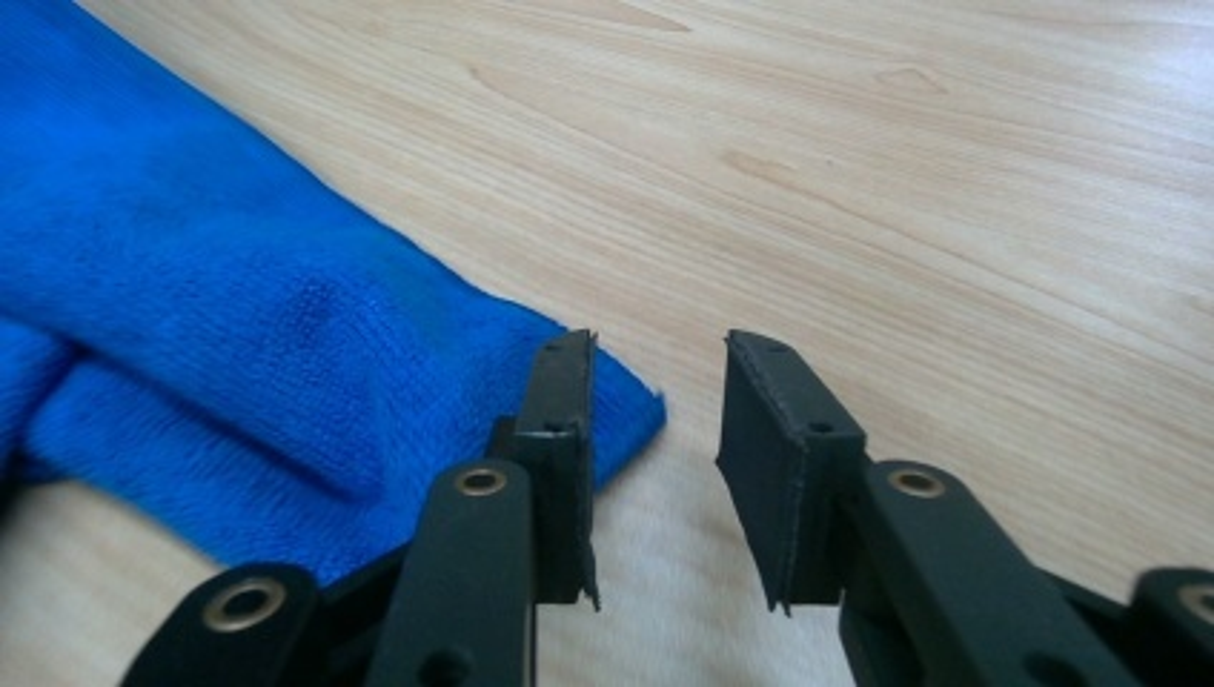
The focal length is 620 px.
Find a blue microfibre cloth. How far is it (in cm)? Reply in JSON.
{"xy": [259, 364], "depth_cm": 11.6}
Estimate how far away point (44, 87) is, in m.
0.181
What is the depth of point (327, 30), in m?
0.220
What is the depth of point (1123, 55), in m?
0.196
